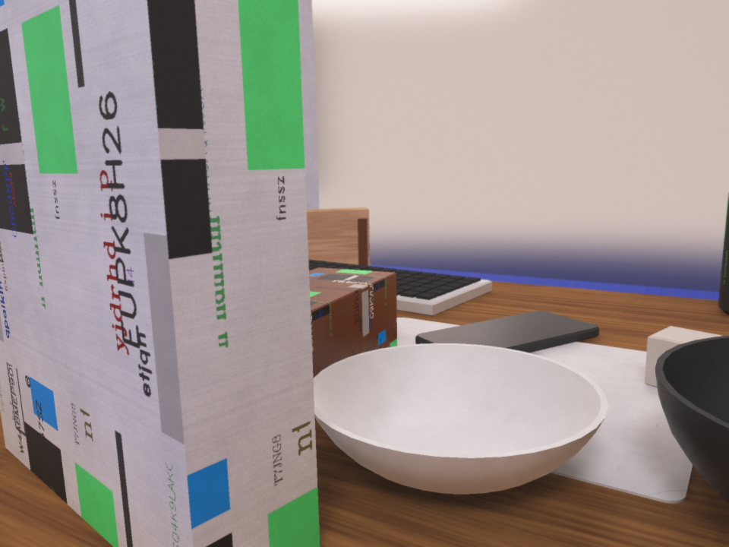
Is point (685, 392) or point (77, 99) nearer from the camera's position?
point (77, 99)

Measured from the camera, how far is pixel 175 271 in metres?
0.18

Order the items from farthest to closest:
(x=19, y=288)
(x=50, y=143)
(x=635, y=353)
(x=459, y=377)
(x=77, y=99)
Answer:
(x=635, y=353) → (x=459, y=377) → (x=19, y=288) → (x=50, y=143) → (x=77, y=99)

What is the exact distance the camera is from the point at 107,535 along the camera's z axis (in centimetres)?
24.2

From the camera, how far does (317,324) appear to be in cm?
35.4

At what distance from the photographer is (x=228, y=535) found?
202 mm

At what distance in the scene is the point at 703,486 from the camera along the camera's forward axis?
27.4 cm

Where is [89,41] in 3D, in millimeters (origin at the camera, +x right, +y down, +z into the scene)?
(-86, -73, 187)

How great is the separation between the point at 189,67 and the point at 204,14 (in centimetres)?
1.6

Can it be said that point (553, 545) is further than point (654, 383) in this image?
No

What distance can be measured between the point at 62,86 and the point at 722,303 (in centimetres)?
57.1

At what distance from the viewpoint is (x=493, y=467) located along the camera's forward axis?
9.06 inches

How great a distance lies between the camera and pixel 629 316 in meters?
0.56

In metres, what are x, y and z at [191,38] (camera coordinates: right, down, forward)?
(-0.050, -0.068, 0.172)

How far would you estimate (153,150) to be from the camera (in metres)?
0.17

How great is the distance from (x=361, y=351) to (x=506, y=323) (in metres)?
0.16

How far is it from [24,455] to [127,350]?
15.2 cm
